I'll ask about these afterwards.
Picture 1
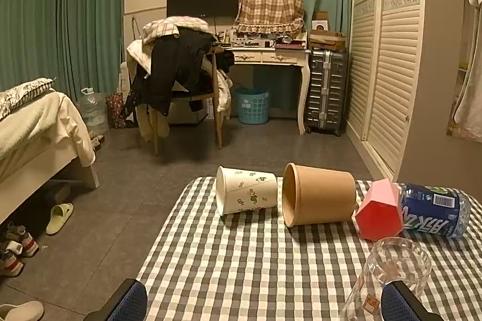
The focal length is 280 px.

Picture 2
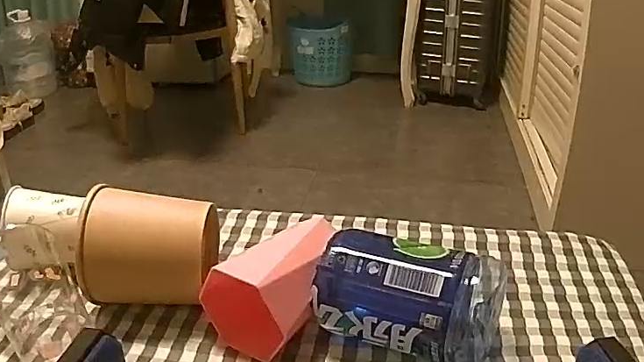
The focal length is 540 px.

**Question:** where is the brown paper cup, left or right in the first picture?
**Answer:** right

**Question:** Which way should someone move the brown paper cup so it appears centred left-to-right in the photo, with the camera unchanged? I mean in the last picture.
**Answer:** right

